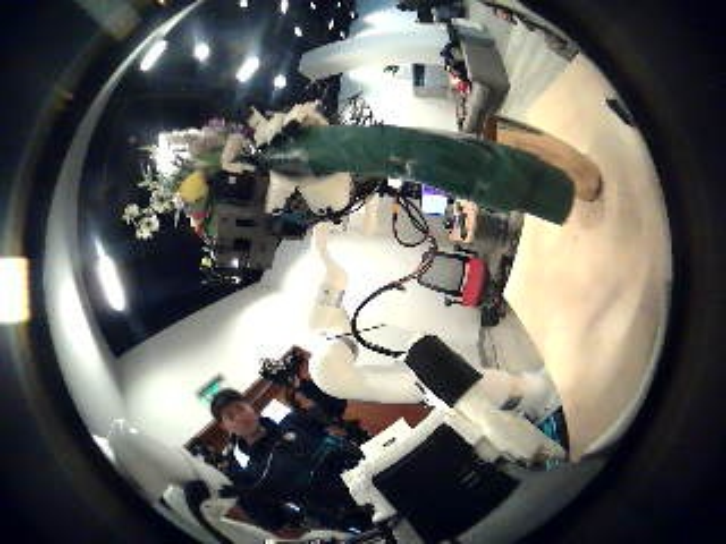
Q: how far away is the spot at pixel (454, 293) from the camera in this shot
Roughly is fine. Tell me briefly.
A: 1.8 metres, roughly.
Q: Please tell me whether the spot at pixel (277, 264) or the spot at pixel (350, 411) is farther from the camera. Tell me briefly.
A: I'd go with the spot at pixel (277, 264).
Q: Check which of the spot at pixel (237, 300) and the spot at pixel (368, 379) is farther from the camera. Tell me briefly.
A: The spot at pixel (237, 300) is the farther one.
Q: Estimate the distance from the camera to the spot at pixel (225, 325). Roughly is fine. Tell me briefly.
A: The depth is 1.9 metres.
Q: Depth to the spot at pixel (491, 323), please. Roughly is fine. Tell me briefly.
A: Roughly 1.6 metres.
Q: I'm wondering how far the spot at pixel (350, 411) is from the spot at pixel (277, 264). Roughly is fine. Tell me briefly.
A: Close to 2.5 metres.
Q: How far is the spot at pixel (225, 325) away from the spot at pixel (454, 293)? Roughly is fine. Tell me briefly.
A: Approximately 2.9 metres.
